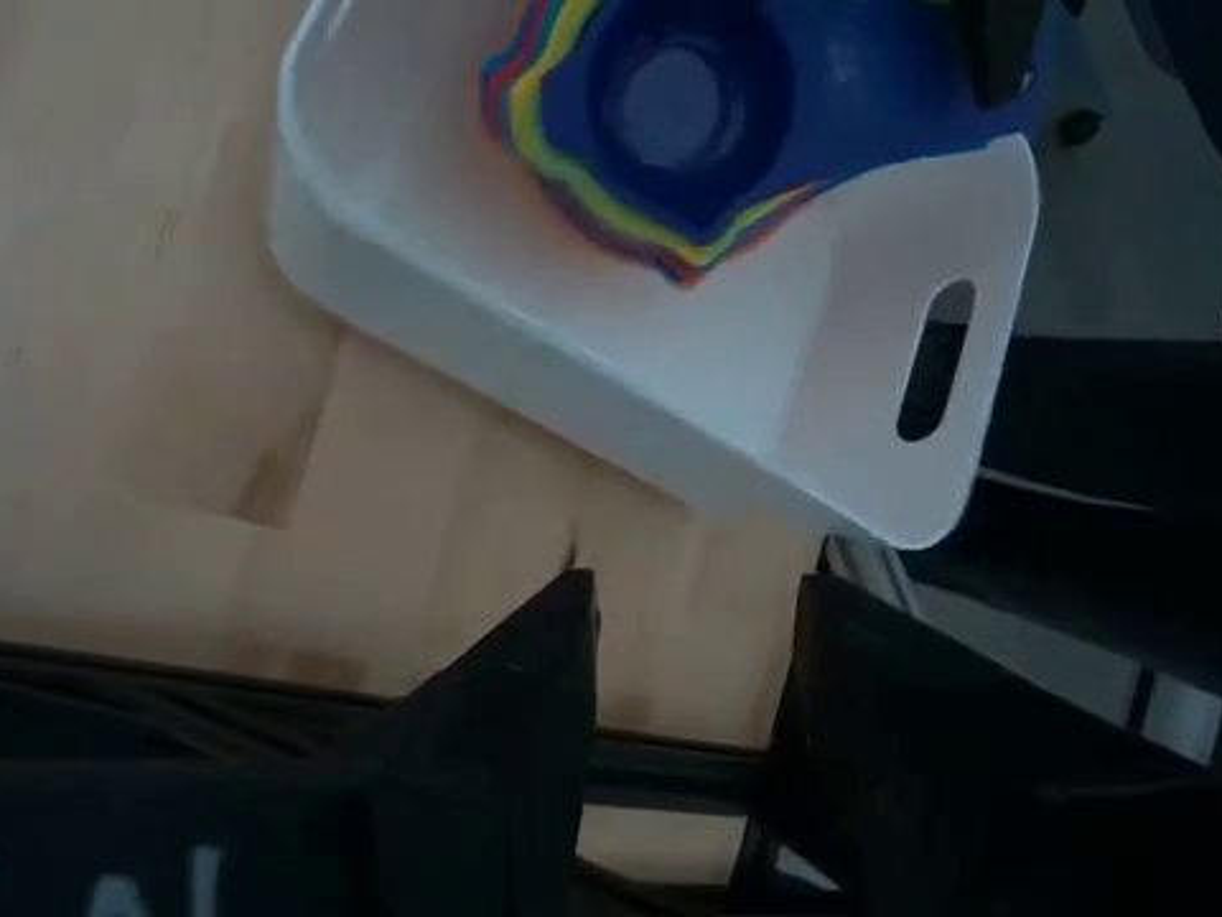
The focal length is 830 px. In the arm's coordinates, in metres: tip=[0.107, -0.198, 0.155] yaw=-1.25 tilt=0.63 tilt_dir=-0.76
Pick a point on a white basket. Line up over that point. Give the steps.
White basket: pixel (729, 383)
Where the gripper would land: (366, 498)
Offset right in the image ≈ 0.136 m
Offset up in the image ≈ 0.037 m
Image right, in the arm's axes = (cos(yaw), sin(yaw)) = (cos(-1.25), sin(-1.25)) = (0.315, -0.949)
Image up, in the arm's axes = (-sin(yaw), cos(yaw)) = (0.949, 0.315)
Move = offset right · image right + offset up · image up = 0.136 · (0.315, -0.949) + 0.037 · (0.949, 0.315) = (0.078, -0.117) m
Goal = tip + move = (0.107, -0.198) + (0.078, -0.117) = (0.185, -0.315) m
Distance to move = √(0.078² + (-0.117)²) = 0.141 m
Lined up before the move (within 0.02 m)? 0.141 ≥ 0.02, so no
